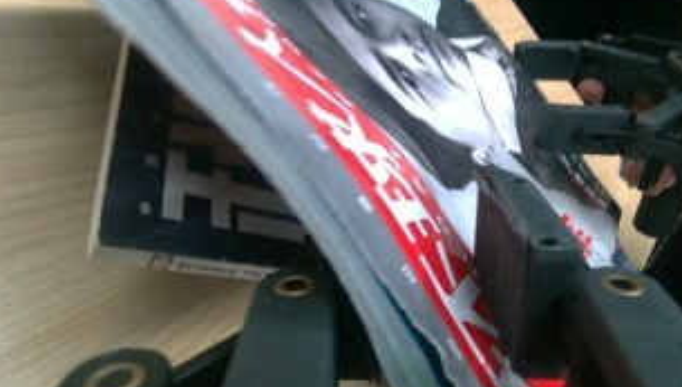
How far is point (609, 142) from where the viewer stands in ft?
0.703

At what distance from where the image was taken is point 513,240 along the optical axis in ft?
0.259

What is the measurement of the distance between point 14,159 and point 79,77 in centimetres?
4.2

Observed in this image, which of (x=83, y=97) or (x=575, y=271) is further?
(x=83, y=97)

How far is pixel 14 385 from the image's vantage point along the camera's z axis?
5.19 inches

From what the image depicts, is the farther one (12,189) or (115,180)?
(12,189)

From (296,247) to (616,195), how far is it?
0.428 m

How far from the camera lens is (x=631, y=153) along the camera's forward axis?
8.26 inches

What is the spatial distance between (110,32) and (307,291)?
6.86 inches

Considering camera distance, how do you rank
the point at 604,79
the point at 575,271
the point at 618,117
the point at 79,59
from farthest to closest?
the point at 604,79 → the point at 618,117 → the point at 79,59 → the point at 575,271

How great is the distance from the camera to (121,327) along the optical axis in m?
0.154

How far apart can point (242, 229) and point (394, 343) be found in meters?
0.064

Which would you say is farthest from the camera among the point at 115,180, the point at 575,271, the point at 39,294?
the point at 39,294

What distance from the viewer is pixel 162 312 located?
0.164 m

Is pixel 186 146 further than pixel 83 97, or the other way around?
pixel 83 97

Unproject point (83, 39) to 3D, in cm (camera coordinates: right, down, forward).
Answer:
(-9.9, -6.0, 19.3)

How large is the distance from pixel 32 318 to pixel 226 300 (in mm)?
58

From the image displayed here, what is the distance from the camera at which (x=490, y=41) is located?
0.886 ft

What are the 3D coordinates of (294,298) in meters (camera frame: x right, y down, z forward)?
(-0.007, 0.015, 0.072)

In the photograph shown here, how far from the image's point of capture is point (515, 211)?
8.2 centimetres

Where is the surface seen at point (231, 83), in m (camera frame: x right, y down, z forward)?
(-0.018, -0.018, 0.082)

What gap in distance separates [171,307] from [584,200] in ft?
0.662

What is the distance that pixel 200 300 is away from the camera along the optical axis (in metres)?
0.173
